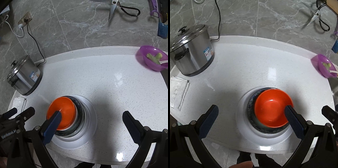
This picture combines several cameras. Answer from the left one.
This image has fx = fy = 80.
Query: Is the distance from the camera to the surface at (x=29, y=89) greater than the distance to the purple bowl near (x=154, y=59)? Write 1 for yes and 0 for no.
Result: 1
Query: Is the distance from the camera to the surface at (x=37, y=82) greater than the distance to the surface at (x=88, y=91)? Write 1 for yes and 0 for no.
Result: 1
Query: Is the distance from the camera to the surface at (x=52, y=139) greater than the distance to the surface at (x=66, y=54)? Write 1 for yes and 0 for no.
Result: 0
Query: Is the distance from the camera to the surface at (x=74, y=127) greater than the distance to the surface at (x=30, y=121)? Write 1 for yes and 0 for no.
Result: 0
